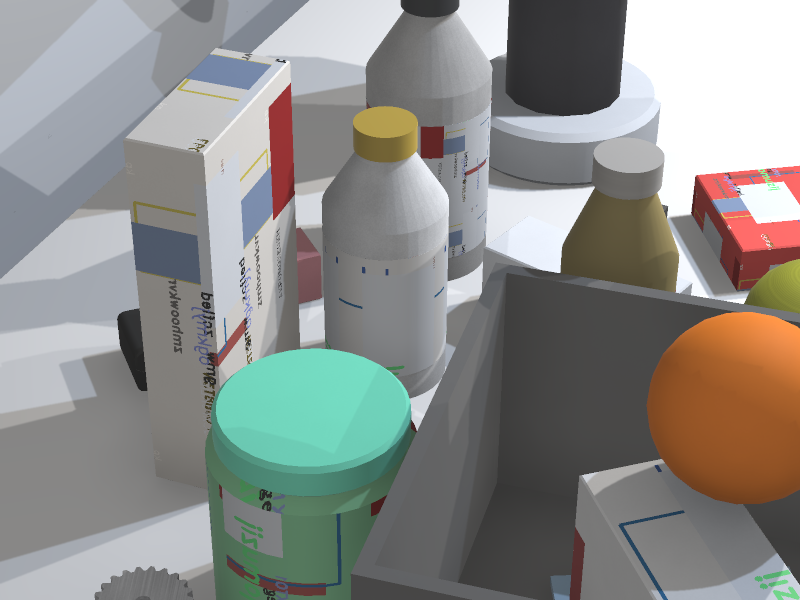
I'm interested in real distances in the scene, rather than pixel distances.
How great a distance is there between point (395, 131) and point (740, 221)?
0.24m

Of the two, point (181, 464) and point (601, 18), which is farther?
point (601, 18)

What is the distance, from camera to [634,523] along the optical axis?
2.243ft

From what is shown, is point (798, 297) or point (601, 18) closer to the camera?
point (798, 297)

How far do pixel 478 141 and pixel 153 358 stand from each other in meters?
0.23

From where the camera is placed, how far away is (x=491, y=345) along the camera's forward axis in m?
0.75

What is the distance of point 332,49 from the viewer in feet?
3.90

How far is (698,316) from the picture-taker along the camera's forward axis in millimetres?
738

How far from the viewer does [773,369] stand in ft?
2.13

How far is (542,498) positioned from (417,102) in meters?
0.22

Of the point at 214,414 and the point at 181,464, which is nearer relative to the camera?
the point at 214,414

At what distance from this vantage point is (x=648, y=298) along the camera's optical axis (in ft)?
2.43

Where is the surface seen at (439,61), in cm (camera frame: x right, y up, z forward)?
(2.0, 12.0, 89.5)

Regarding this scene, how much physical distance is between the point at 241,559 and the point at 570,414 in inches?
6.68

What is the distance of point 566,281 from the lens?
2.457 ft

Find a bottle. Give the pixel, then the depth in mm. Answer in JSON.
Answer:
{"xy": [387, 252], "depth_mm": 825}

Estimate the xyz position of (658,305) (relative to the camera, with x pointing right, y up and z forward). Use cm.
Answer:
(10.8, -0.2, 74.1)

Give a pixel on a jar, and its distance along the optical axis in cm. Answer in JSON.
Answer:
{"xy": [301, 471], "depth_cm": 66.9}

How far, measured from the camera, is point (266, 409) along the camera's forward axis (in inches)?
27.47
